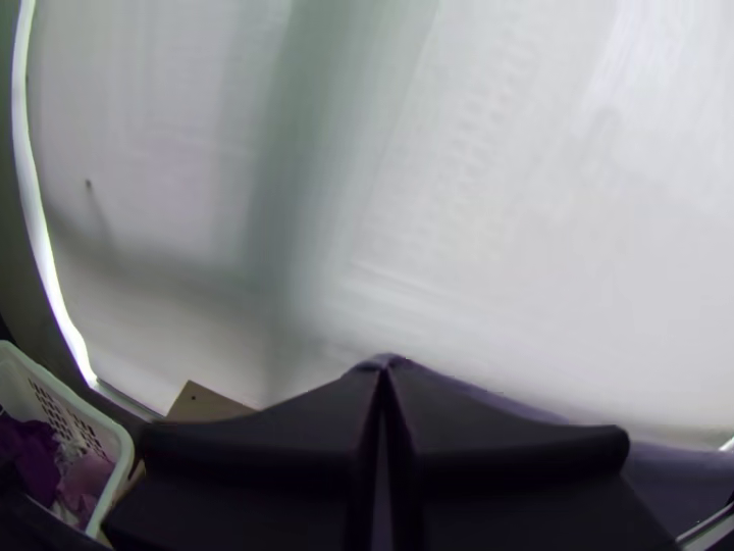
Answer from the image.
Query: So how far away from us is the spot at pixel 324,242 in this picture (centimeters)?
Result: Depth: 37.4cm.
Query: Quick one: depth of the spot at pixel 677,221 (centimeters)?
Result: It's about 27.5cm away.
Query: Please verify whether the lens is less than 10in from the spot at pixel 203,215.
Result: No.
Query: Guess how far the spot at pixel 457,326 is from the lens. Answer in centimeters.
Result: About 40.9cm.
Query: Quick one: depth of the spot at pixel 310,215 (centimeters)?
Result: 35.8cm, roughly.
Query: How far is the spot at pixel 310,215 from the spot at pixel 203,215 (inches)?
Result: It's about 5.3in.
